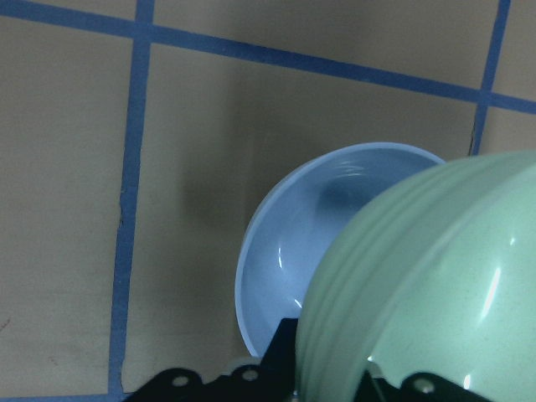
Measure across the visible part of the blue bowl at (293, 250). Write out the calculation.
Real size ≈ 11.2 cm
Edge pixels: (235, 305), (389, 142)
Size in pixels = √((389 − 235)² + (305 − 142)²) = 224 px
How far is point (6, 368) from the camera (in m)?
0.244
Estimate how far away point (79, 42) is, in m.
0.217
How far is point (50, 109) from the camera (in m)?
0.221
